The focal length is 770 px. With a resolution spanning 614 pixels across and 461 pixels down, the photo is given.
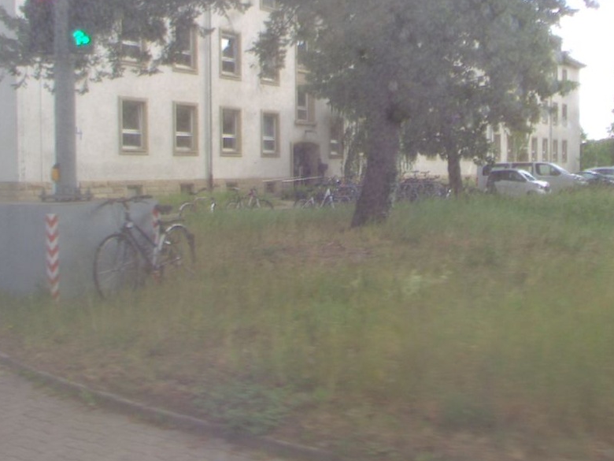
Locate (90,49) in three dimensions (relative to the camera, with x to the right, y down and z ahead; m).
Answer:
(-2.33, -1.88, 8.32)

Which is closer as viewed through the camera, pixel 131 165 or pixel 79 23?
pixel 79 23

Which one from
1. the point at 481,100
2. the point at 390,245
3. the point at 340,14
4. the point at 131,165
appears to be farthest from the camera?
the point at 131,165

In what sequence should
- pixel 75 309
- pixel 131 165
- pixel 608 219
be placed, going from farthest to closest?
pixel 131 165, pixel 608 219, pixel 75 309

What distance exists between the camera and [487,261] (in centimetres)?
1016

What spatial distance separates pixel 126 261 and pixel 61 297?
2.89 ft

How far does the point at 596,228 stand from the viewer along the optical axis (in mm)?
13681

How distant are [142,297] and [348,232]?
724cm

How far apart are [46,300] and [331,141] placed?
3609 centimetres

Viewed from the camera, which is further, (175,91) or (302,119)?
(302,119)

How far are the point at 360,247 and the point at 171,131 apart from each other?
73.3 feet

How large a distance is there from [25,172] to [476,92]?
16293 mm

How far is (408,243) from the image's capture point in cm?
1274

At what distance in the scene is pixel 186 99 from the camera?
33781 millimetres

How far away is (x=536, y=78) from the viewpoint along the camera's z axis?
1077 inches

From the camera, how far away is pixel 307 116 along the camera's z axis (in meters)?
41.6

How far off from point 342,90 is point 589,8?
1695cm

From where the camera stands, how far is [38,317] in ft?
22.6

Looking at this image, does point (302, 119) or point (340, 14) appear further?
point (302, 119)

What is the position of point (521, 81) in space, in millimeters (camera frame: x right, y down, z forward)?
(7804, -5200, 27606)

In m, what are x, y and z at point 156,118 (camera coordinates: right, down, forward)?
(-6.31, -4.52, 32.42)

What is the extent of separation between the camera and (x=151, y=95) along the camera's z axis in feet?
105

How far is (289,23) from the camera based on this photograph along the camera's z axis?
16386mm
